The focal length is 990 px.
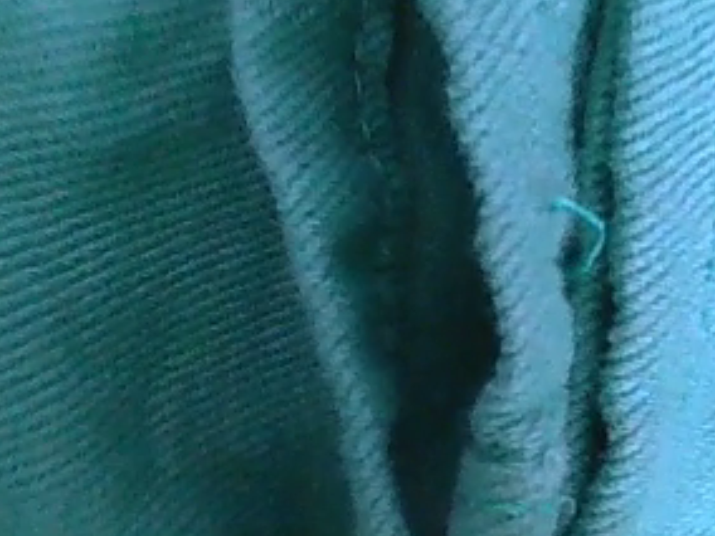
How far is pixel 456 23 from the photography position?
73 millimetres

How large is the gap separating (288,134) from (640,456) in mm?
39

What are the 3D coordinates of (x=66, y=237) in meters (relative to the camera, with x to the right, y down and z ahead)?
(-0.025, -0.002, 0.091)

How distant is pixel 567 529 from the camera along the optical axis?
0.080 meters

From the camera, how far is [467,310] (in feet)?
0.284

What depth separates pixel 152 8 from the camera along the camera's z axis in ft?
0.310

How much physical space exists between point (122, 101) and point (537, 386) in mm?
46

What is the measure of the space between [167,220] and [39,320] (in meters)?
0.015

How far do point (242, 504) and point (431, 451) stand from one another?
2.4cm

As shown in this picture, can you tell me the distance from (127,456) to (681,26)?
0.064 m

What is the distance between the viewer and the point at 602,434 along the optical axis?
8.1 cm

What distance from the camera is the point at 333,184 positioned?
3.31 inches

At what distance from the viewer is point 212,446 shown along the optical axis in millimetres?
99

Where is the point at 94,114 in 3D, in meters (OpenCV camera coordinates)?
(-0.023, -0.013, 0.092)

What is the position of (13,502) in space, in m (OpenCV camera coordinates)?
(-0.031, 0.021, 0.091)

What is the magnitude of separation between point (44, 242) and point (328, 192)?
0.085 feet

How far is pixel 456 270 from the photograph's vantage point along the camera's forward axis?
0.086m

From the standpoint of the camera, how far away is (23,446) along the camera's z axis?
9.0 cm
